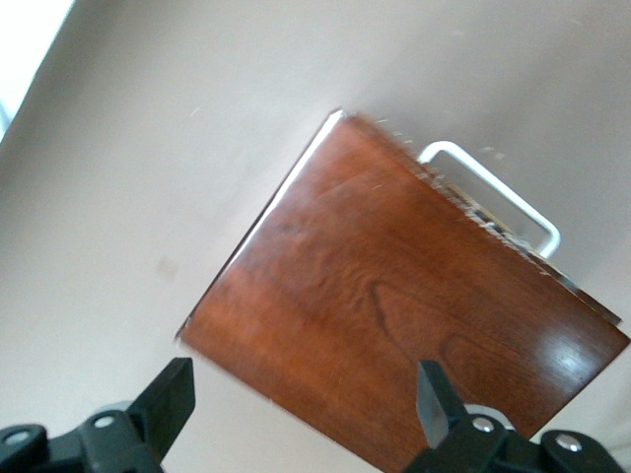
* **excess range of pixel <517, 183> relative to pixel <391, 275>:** 7.0 inches.
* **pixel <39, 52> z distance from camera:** 19.5 inches.
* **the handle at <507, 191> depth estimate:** 20.4 inches.
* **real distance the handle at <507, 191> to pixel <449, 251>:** 9.8 inches.
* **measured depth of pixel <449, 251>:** 13.0 inches.
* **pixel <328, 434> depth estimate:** 15.0 inches.
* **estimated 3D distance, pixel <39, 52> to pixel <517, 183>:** 25.8 inches.
